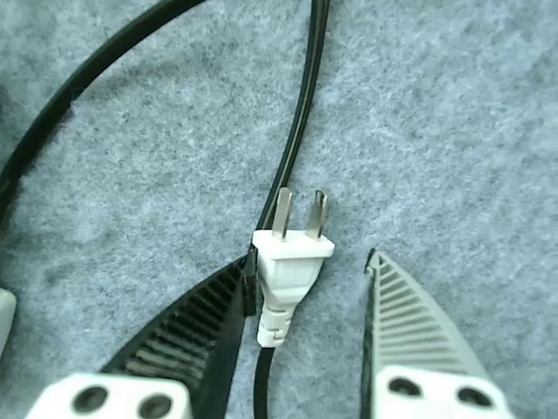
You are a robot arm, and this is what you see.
**Question:** What's the front-to-back distance from the surface at x=409, y=322 to the surface at x=239, y=47, relative to the camera? A rough figure will do.
**Answer:** That's about 2 cm.

